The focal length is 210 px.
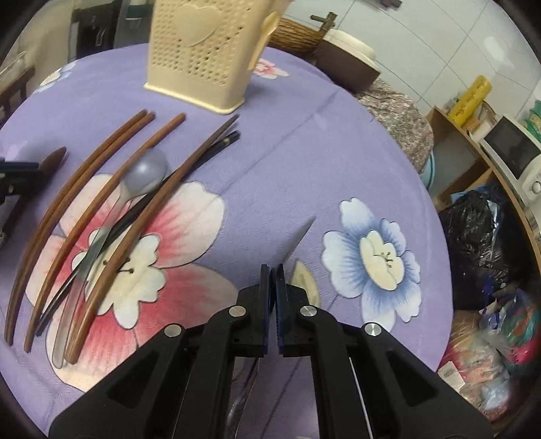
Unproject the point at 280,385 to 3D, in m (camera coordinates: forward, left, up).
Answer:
(0.094, -0.005, -0.099)

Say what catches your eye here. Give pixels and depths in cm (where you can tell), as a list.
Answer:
- black chopstick (223,144): 17.6 cm
- steel spoon (299,238): 15.7 cm
- black bag (473,236)

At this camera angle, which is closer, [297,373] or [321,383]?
[321,383]

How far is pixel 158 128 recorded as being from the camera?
165 millimetres

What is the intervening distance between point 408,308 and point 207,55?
0.325 meters

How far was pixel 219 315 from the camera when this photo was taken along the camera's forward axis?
7.4 centimetres

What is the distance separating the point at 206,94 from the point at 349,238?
0.698 ft

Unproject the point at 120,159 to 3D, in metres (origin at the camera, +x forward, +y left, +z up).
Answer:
(0.132, 0.123, 0.048)

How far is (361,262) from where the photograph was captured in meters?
0.168

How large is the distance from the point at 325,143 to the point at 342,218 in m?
0.118

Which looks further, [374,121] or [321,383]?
[374,121]

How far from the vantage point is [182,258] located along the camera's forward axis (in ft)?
0.382

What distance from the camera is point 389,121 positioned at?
1.923 feet

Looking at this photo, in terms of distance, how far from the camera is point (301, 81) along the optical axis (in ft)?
1.238

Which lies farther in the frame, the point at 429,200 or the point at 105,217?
the point at 429,200

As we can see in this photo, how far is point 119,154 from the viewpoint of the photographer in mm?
134

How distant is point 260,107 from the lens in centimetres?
24.7

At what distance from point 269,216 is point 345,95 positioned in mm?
462
